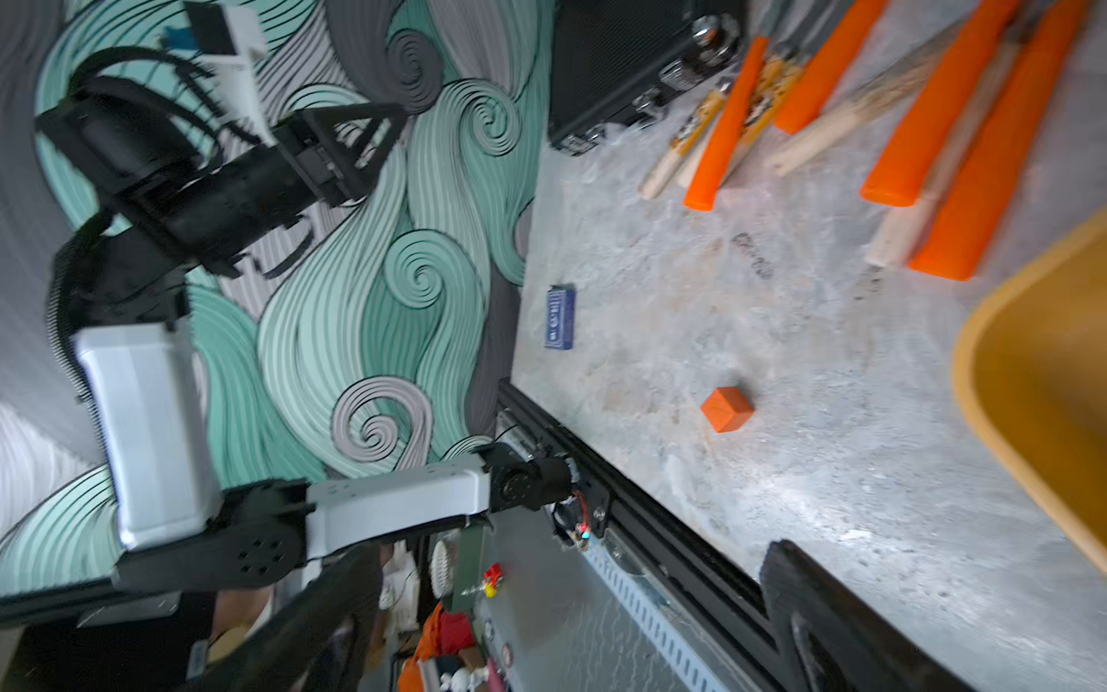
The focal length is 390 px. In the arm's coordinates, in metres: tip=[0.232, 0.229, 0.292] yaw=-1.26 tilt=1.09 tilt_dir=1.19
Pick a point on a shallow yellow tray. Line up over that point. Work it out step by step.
Shallow yellow tray: pixel (1020, 405)
Spot straight below the gripper: (932, 461)
Offset right in the image ~ 0.048 m
Offset up in the image ~ 0.036 m
Image right, in the arm's axes = (cos(yaw), sin(yaw)) = (cos(-1.26), sin(-1.26)) = (0.306, -0.952)
Image up, in the arm's axes = (-sin(yaw), cos(yaw)) = (0.952, 0.306)
Move = offset right * image right + offset up * image up = 0.048 * (0.306, -0.952) + 0.036 * (0.952, 0.306) = (0.049, -0.035) m
New position = tip + move = (0.232, 0.229) + (0.049, -0.035) = (0.281, 0.194) m
Length of the move = sqrt(0.049**2 + (-0.035)**2) = 0.060 m
Lined up before moving (within 0.02 m)? 0.060 >= 0.02, so no
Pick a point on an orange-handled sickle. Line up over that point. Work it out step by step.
Orange-handled sickle: pixel (897, 179)
Spot straight below the gripper: (932, 461)
Offset right in the image ~ 0.011 m, ignoring height (the point only appears left of the landing spot because of the viewpoint)
Offset up in the image ~ 0.166 m
Image right, in the arm's axes = (cos(yaw), sin(yaw)) = (cos(-1.26), sin(-1.26)) = (0.306, -0.952)
Image up, in the arm's axes = (-sin(yaw), cos(yaw)) = (0.952, 0.306)
Move = offset right * image right + offset up * image up = 0.011 * (0.306, -0.952) + 0.166 * (0.952, 0.306) = (0.161, 0.040) m
New position = tip + move = (0.232, 0.229) + (0.161, 0.040) = (0.393, 0.269) m
Length of the move = sqrt(0.161**2 + 0.040**2) = 0.166 m
Lined up before moving (within 0.02 m)? 0.166 >= 0.02, so no
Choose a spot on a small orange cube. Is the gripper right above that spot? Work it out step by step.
Small orange cube: pixel (728, 409)
Spot straight below the gripper: (932, 461)
Offset right in the image ~ -0.129 m
Offset up in the image ~ 0.030 m
Image right, in the arm's axes = (cos(yaw), sin(yaw)) = (cos(-1.26), sin(-1.26)) = (0.306, -0.952)
Image up, in the arm's axes = (-sin(yaw), cos(yaw)) = (0.952, 0.306)
Move = offset right * image right + offset up * image up = -0.129 * (0.306, -0.952) + 0.030 * (0.952, 0.306) = (-0.011, 0.132) m
New position = tip + move = (0.232, 0.229) + (-0.011, 0.132) = (0.221, 0.361) m
Length of the move = sqrt((-0.011)**2 + 0.132**2) = 0.132 m
Lined up (within 0.02 m)? 0.132 >= 0.02, so no
